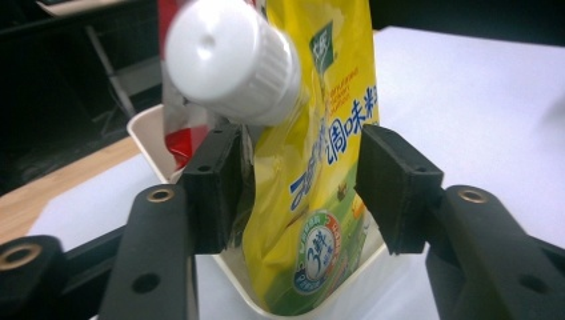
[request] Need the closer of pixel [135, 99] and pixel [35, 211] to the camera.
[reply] pixel [35, 211]
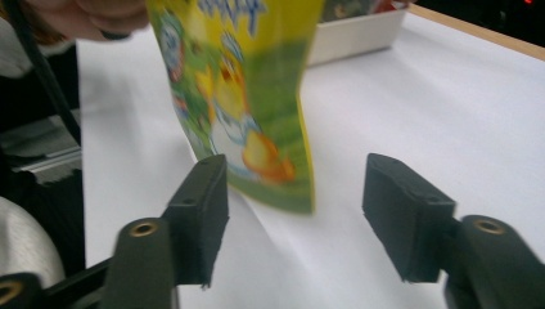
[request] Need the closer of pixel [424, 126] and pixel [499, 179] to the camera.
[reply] pixel [499, 179]
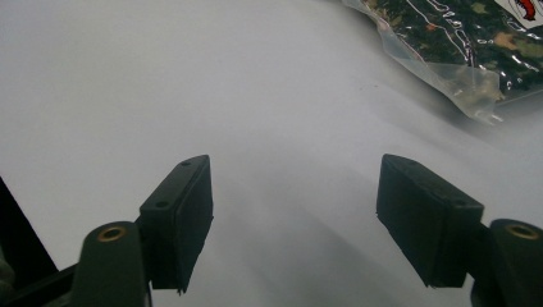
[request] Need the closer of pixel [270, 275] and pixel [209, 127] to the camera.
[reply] pixel [270, 275]
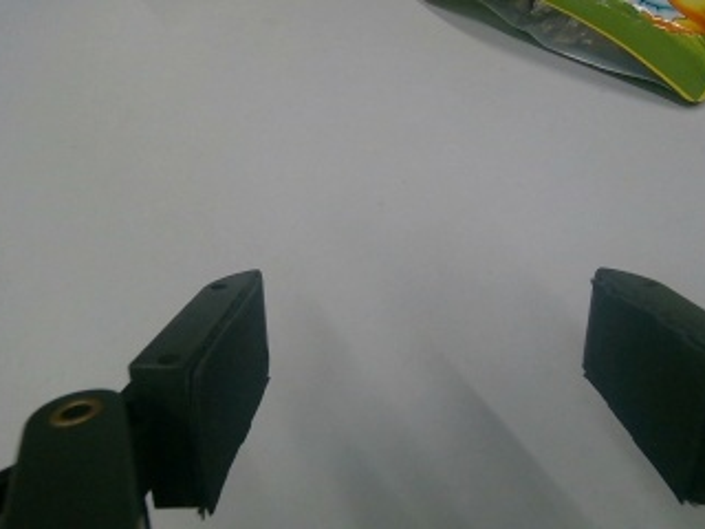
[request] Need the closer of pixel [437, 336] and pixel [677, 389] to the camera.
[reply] pixel [677, 389]
